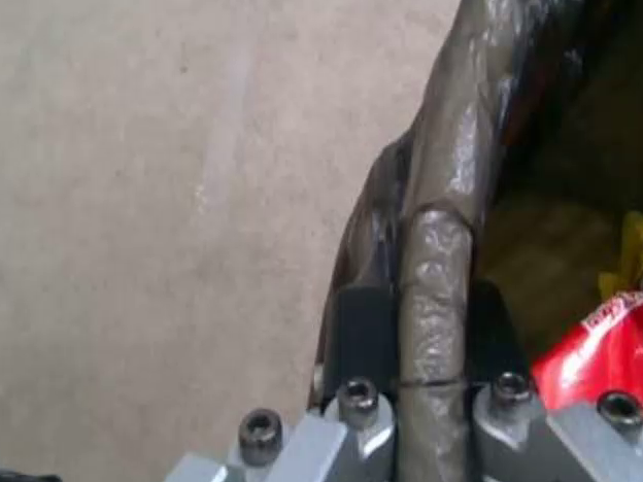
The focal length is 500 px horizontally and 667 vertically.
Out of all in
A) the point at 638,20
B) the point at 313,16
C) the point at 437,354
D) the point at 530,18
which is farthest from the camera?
the point at 313,16

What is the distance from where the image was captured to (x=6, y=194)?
807 millimetres

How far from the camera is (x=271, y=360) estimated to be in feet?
2.006

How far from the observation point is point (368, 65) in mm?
902

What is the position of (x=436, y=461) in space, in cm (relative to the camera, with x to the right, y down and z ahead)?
(2.3, 3.3, 9.6)

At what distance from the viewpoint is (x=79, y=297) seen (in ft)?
2.268

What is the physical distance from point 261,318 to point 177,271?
136 mm

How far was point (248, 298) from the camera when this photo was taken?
665 mm

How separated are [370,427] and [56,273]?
0.720 metres

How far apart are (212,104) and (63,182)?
24.8 centimetres

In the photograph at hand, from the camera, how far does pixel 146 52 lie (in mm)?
979

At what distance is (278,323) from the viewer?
0.640 meters

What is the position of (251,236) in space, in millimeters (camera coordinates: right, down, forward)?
(-95, -4, 719)

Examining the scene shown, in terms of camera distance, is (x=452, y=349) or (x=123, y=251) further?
(x=123, y=251)

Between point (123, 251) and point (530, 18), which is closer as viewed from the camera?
point (530, 18)

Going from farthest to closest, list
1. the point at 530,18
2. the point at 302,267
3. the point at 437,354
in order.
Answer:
1. the point at 302,267
2. the point at 530,18
3. the point at 437,354

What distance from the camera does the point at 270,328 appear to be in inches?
25.11

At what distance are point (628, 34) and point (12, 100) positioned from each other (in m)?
1.004

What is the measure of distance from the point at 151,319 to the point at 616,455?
64.3cm

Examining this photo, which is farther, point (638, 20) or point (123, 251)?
point (123, 251)

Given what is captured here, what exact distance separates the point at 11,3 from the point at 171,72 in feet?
1.463

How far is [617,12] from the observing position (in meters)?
0.181

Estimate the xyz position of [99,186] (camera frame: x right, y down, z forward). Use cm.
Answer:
(-33.6, -6.1, 79.8)
